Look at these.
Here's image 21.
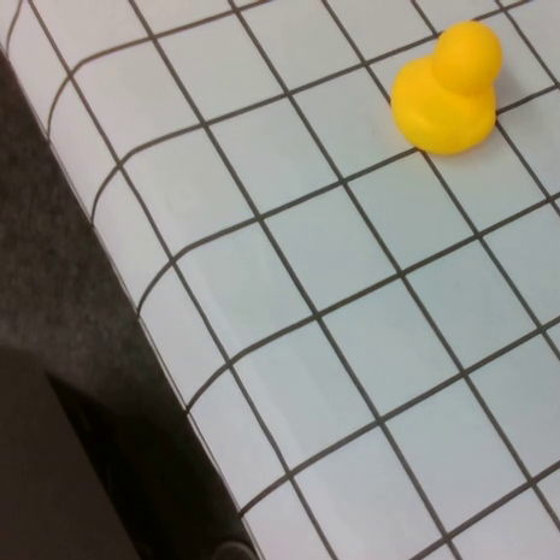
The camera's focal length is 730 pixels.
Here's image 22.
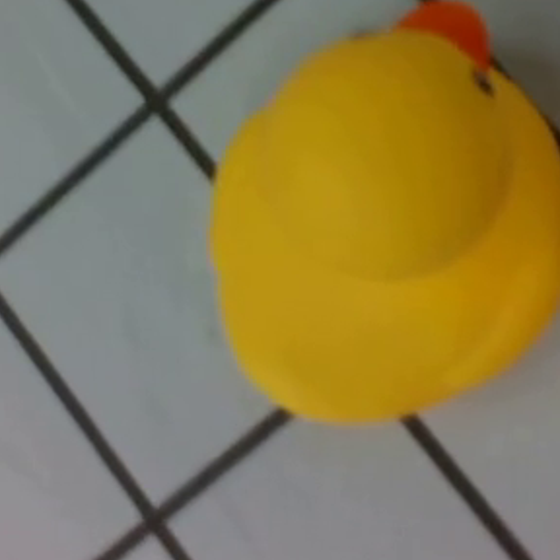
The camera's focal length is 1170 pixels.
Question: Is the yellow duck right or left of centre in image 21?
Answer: right

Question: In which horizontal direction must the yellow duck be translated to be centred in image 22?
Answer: left

